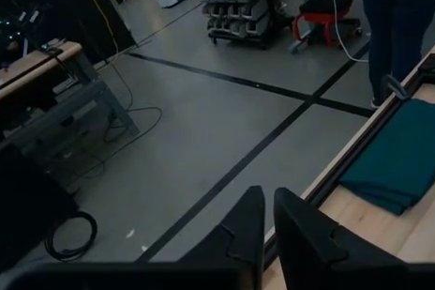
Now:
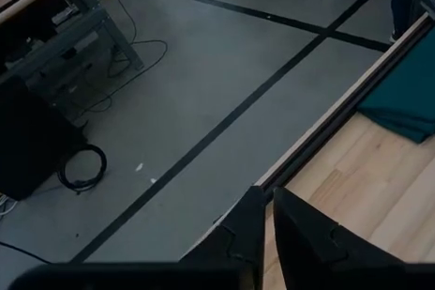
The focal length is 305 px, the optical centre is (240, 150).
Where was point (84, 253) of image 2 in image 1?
out of view
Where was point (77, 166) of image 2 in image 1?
[66, 234]
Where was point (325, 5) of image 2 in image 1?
[309, 74]
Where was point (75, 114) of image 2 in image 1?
[68, 181]
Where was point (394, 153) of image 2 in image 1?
[376, 225]
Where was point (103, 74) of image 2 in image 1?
[99, 140]
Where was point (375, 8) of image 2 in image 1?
[355, 77]
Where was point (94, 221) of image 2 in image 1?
out of view
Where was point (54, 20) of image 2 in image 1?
[55, 90]
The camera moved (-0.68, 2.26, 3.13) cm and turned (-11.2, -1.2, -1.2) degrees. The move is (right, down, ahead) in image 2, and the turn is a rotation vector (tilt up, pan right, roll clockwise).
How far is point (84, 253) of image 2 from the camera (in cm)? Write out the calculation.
Match in image 1: out of view, so can't triangulate
Estimated depth ≈ 167.9 cm
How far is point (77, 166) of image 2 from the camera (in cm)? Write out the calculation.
Match in image 1: (66, 234)
Lens distortion: small
Without the rotation = (66, 234) rotated by (11.2, 1.2, 1.2) degrees = (79, 168)
Shift in x = 79 - 77 = 2 px, too small to triangulate
Estimated depth ≈ 214.7 cm
